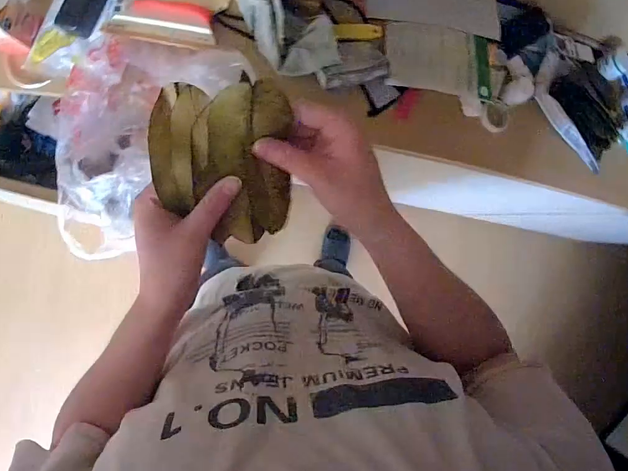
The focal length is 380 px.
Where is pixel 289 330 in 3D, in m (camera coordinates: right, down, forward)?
(-0.021, 0.090, 0.355)

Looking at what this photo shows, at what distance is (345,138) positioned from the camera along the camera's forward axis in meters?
0.315

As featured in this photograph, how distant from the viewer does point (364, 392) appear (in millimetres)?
272

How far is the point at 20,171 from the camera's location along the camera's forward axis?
1.925 feet

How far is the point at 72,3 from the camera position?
434 mm

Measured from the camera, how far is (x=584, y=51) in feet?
1.763

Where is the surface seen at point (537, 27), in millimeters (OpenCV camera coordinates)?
(416, -340, 519)

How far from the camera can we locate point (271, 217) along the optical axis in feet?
1.079

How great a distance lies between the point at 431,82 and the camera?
516mm

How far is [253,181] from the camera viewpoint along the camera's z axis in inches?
12.23

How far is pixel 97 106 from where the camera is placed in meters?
0.444

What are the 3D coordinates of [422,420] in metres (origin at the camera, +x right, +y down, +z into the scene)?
(0.078, 0.126, 0.233)
